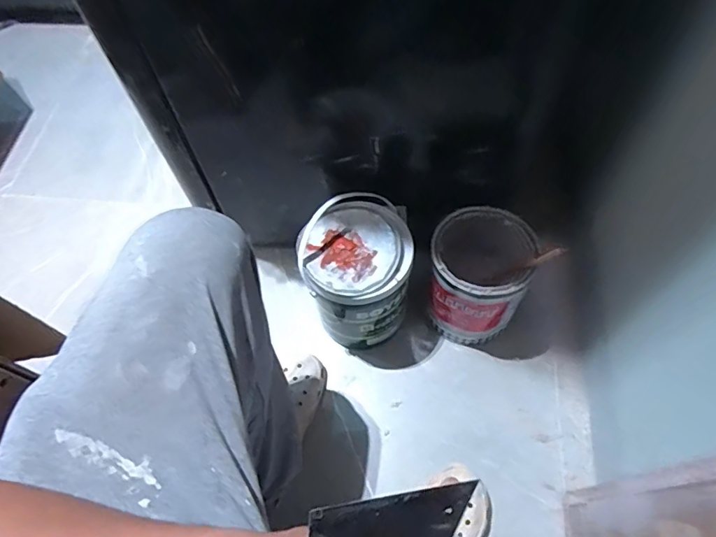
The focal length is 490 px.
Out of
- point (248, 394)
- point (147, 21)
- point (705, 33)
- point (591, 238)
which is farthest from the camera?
point (591, 238)

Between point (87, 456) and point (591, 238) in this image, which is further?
point (591, 238)

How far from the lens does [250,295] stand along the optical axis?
46.8cm

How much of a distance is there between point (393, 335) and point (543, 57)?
20.56 inches

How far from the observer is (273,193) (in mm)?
811

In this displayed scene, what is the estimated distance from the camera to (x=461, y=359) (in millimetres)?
855

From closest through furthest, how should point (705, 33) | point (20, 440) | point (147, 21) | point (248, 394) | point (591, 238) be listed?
point (20, 440), point (248, 394), point (147, 21), point (705, 33), point (591, 238)

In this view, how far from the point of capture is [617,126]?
0.813 metres

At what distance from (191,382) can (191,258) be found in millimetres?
106

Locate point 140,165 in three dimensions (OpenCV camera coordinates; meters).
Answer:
(-0.484, -0.229, 1.078)

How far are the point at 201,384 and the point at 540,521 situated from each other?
1.938ft

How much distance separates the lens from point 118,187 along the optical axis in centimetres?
109.1

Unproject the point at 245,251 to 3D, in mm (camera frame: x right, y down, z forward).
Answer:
(-107, -16, 461)

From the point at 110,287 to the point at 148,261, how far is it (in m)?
0.041

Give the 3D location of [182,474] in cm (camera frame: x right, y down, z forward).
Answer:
(-14.2, 16.7, 39.3)

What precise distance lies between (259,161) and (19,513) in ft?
1.877

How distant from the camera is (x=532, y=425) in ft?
2.617

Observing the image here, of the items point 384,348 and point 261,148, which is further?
point 384,348

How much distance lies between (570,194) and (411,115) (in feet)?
1.074

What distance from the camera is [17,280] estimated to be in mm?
1077

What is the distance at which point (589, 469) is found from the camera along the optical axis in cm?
75.4

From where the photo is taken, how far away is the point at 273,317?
0.901 metres
